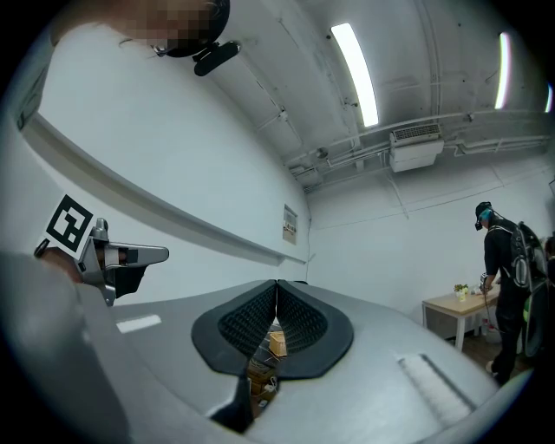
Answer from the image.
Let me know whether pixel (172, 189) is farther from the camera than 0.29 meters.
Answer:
Yes.
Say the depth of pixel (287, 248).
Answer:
1.74 meters.
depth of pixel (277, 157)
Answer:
2.03 meters.
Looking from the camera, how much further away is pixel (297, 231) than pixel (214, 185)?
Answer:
1.10 meters.
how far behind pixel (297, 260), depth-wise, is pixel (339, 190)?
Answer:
0.45 meters.
